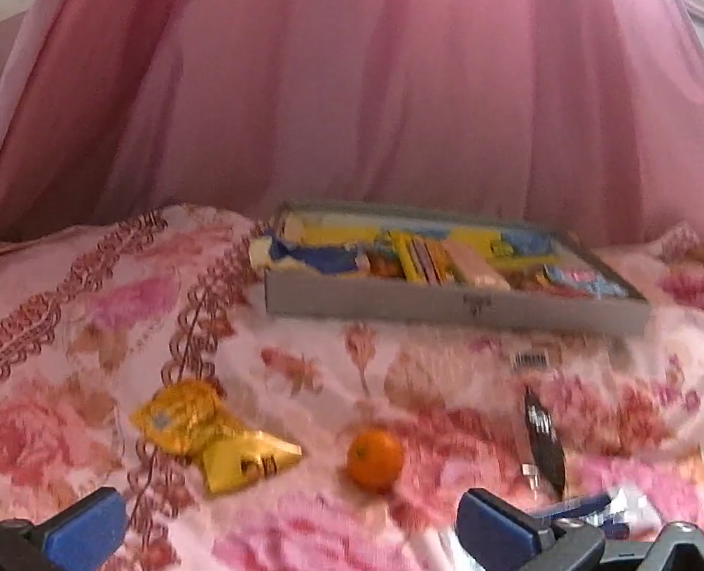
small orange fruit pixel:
<374, 459>
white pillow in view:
no
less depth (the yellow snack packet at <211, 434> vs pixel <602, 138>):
yellow snack packet at <211, 434>
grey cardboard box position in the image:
<457, 306>
